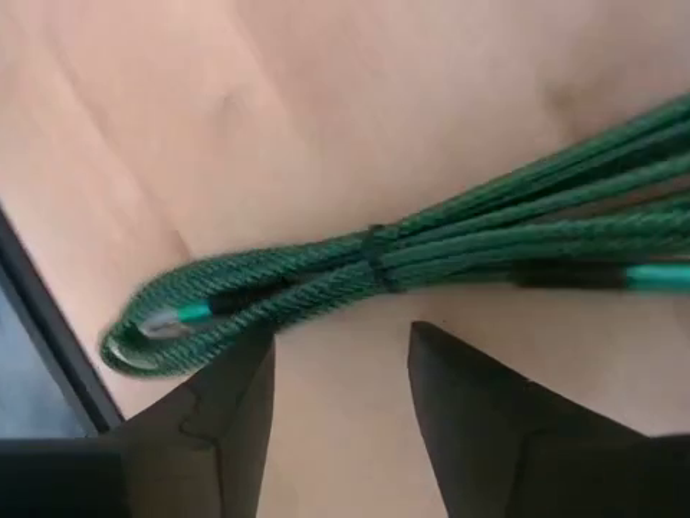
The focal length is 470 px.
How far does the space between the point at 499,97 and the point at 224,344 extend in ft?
0.266

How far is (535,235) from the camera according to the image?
0.293 feet

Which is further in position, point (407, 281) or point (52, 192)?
point (52, 192)

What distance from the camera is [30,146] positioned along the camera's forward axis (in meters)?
0.135

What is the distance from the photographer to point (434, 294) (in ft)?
0.363

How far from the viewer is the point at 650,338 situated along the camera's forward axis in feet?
0.332

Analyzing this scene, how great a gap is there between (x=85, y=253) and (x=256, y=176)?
6.5 cm

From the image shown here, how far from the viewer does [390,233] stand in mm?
99

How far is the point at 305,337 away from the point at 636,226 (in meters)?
0.076

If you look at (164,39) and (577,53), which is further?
(164,39)

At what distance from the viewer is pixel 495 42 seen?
0.315ft

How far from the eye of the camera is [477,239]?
0.092m

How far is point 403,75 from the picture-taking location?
0.102 metres

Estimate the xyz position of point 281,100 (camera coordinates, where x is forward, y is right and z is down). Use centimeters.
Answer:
(11.1, -1.5, -3.8)

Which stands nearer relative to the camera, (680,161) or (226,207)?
(680,161)

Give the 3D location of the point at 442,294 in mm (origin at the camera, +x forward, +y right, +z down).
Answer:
(110, 22, 8)

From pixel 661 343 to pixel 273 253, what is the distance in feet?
0.274

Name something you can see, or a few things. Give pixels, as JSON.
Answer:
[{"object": "bundled green USB cable", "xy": [420, 246]}]
